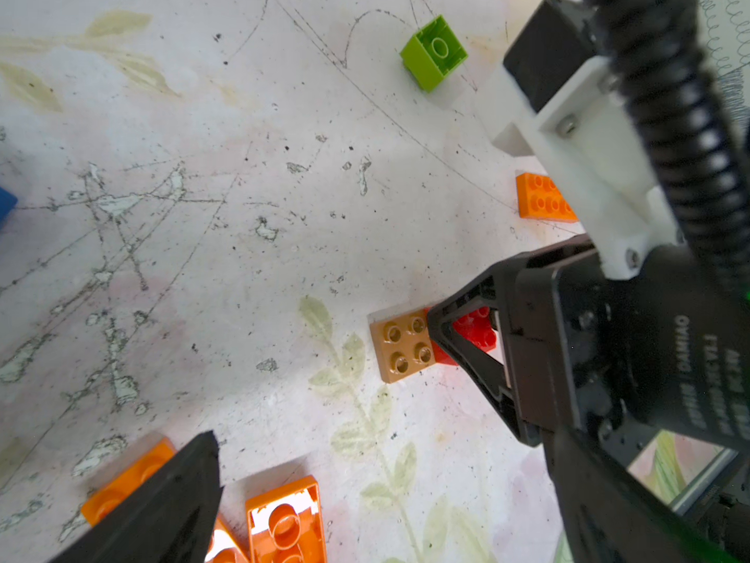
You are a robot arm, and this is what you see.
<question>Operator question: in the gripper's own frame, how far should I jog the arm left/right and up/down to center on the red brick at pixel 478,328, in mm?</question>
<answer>Right 50 millimetres, then down 36 millimetres.</answer>
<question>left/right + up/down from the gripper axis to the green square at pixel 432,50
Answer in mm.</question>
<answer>Right 29 millimetres, then up 95 millimetres.</answer>
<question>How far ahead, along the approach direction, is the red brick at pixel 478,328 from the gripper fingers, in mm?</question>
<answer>Around 96 millimetres.</answer>
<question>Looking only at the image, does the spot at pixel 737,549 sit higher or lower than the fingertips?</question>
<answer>Lower.</answer>
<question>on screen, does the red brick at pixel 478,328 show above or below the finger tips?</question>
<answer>Above.</answer>
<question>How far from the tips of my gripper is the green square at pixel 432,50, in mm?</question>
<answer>Around 222 millimetres.</answer>
